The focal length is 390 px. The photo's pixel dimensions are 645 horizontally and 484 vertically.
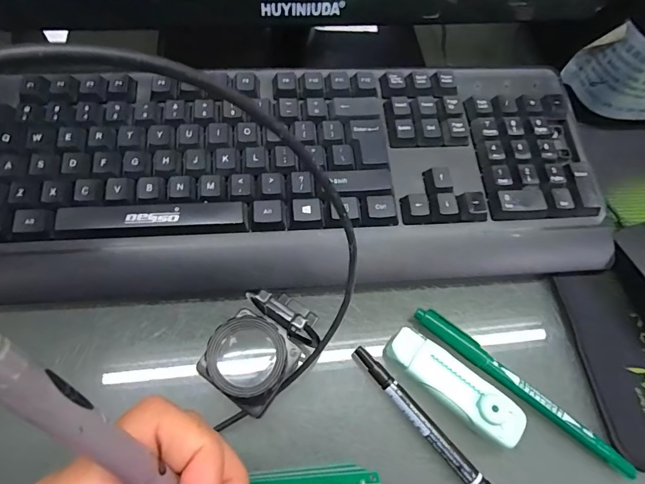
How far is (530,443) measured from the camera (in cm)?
23.5

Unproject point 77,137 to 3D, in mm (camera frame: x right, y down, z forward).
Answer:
(-161, -69, 248)

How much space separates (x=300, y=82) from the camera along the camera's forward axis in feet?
0.92

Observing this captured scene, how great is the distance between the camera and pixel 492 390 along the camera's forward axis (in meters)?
0.23

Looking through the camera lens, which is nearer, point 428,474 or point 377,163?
point 428,474

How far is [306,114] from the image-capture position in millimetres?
272

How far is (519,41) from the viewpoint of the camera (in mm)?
393

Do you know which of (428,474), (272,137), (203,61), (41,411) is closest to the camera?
(41,411)

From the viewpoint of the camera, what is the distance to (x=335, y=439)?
0.733 feet

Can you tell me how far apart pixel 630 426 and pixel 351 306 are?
17.6 centimetres

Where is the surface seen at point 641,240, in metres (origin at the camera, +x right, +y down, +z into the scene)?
(0.213, -0.001, 0.277)

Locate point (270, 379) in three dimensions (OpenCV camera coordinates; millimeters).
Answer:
(-25, 64, 183)

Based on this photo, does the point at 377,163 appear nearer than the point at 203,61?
Yes

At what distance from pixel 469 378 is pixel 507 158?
0.497ft

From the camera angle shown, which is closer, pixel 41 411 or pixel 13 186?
pixel 41 411

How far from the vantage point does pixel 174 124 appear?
0.848ft

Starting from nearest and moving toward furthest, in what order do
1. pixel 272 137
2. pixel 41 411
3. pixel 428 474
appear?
pixel 41 411
pixel 428 474
pixel 272 137

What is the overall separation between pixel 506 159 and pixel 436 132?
0.05 meters

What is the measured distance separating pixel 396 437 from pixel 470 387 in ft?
0.17

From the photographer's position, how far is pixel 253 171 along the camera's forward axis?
25.4 centimetres

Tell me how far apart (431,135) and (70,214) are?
24.1 cm

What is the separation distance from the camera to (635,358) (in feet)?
0.86

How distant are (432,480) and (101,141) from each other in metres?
0.28
